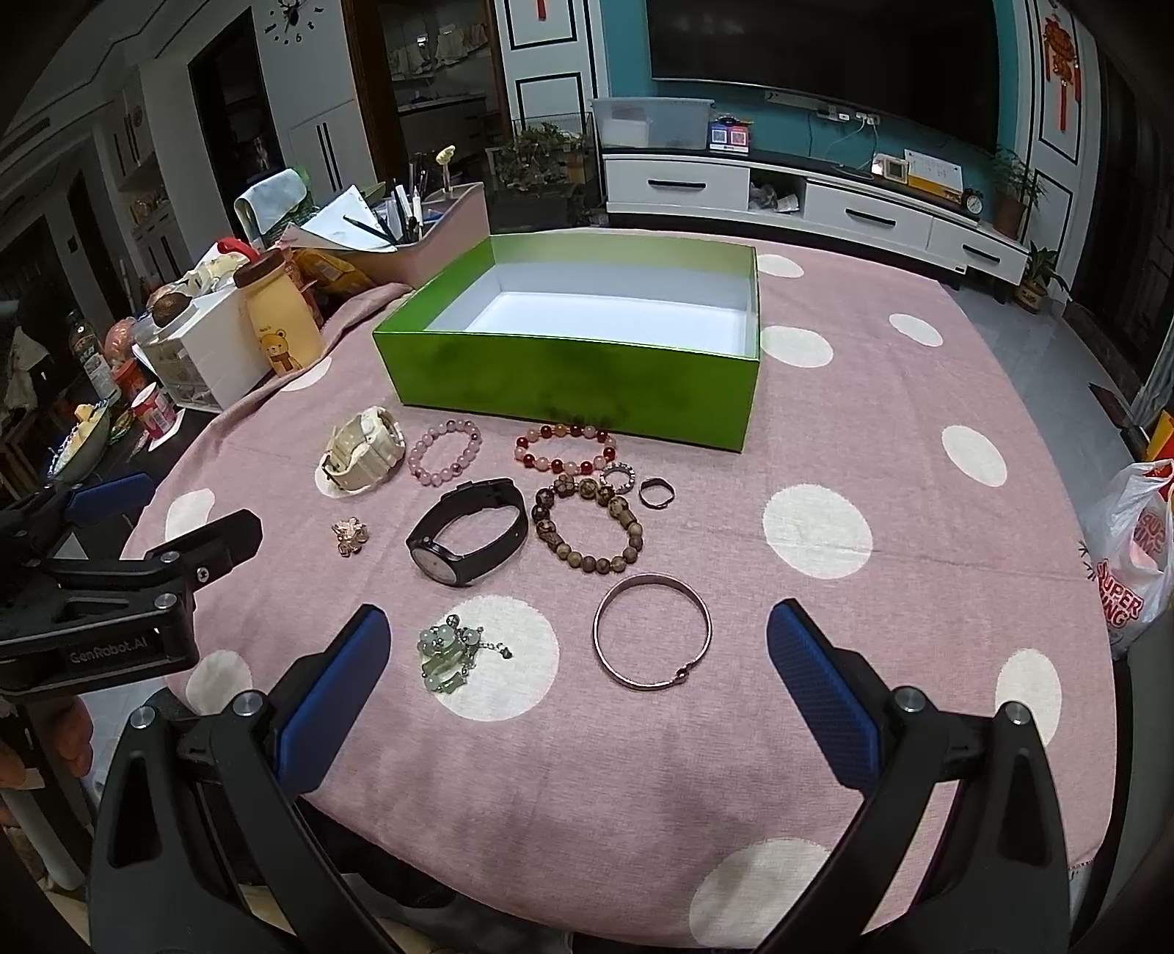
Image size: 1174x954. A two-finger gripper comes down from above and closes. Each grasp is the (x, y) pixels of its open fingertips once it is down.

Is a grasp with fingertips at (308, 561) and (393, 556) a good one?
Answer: No

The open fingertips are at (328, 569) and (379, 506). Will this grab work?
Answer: Yes

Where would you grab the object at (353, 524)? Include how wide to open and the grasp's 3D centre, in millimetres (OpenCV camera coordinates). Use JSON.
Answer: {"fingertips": [[316, 549], [395, 522]], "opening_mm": 62, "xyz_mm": [-147, 39, 266]}

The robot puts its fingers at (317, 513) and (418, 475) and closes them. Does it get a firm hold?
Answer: No

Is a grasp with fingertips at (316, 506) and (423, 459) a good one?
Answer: No

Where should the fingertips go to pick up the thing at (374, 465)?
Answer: [[316, 484], [412, 423]]

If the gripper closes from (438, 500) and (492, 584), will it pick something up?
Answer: Yes

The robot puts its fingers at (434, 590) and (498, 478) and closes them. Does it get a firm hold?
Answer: Yes

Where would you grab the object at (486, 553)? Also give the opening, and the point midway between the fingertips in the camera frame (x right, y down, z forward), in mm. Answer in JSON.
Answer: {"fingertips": [[409, 577], [539, 501]], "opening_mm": 89, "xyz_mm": [-61, 36, 253]}

